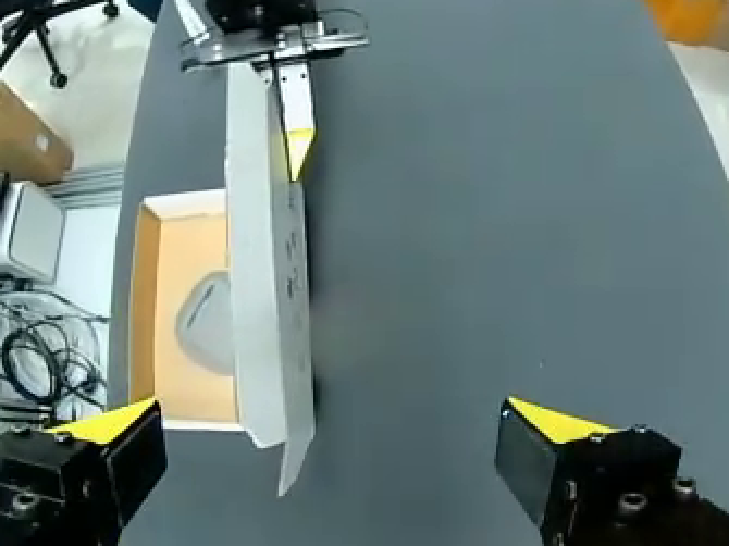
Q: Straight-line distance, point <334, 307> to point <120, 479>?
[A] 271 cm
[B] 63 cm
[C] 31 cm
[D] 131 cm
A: C
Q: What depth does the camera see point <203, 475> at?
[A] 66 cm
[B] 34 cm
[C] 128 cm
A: B
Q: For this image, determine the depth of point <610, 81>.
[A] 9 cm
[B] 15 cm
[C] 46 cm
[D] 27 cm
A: C
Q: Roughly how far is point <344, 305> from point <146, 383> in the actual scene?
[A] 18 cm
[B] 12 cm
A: A
